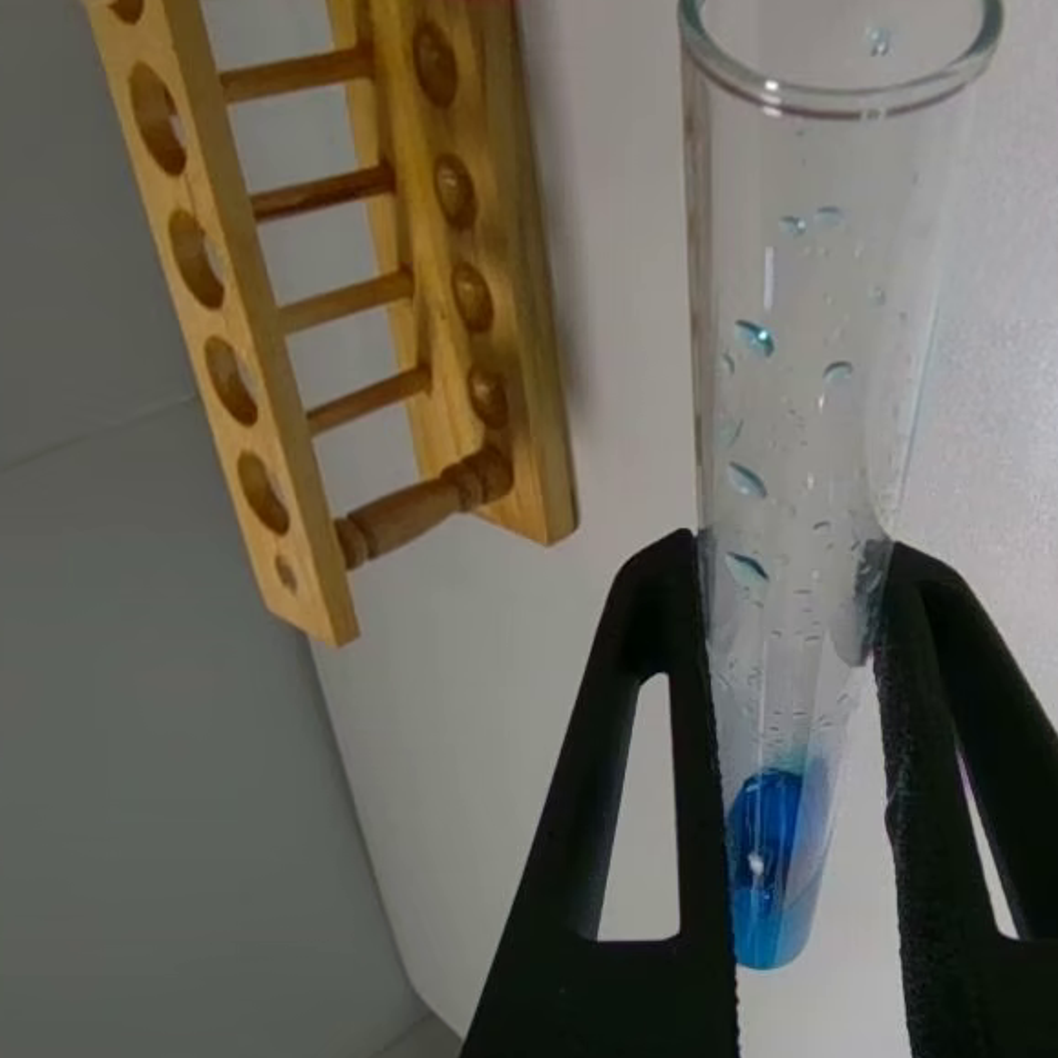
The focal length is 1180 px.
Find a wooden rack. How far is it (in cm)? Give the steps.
Pixel: (424, 57)
Edge pixels: (178, 316), (540, 212)
Size in the image = sqrt((540 - 178)^2 + (316 - 212)^2) = 377 px
True size ≈ 9.3 cm
Distance from the camera = focal length * true size / size in the image = 1180 * 9.3 / 377 = 29.1 cm
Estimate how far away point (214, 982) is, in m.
0.613
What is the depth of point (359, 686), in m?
0.551
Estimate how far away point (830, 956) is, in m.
0.369
